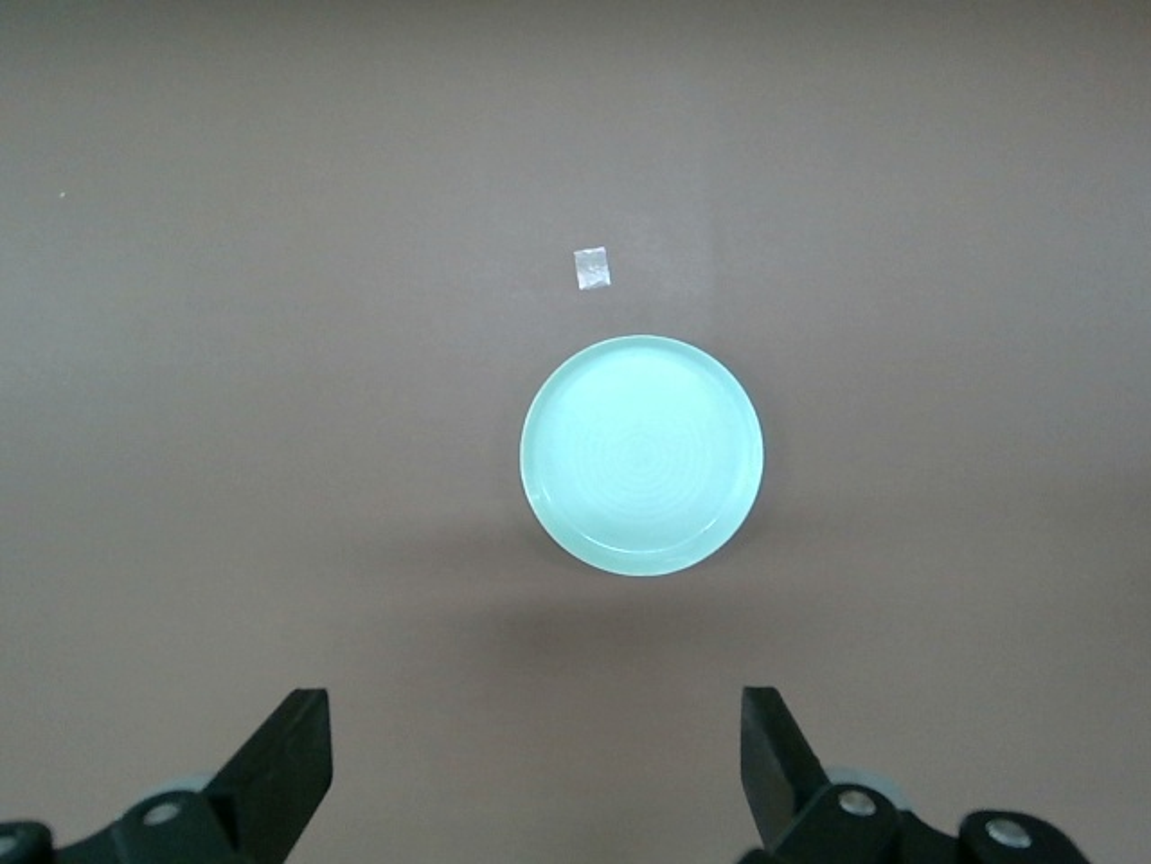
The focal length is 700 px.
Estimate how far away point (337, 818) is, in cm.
58.2
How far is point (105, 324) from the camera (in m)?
0.546
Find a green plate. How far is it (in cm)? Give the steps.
Position in the image: (641, 445)
Opposite edges: (557, 371), (726, 540)
Size in the image = √((726 - 557)² + (540 - 371)²) = 239 px
Real size ≈ 18.5 cm
Distance from the camera = focal length · real size / size in the image = 700 · 18.5 / 239 = 54.2 cm
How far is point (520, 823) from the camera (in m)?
0.576
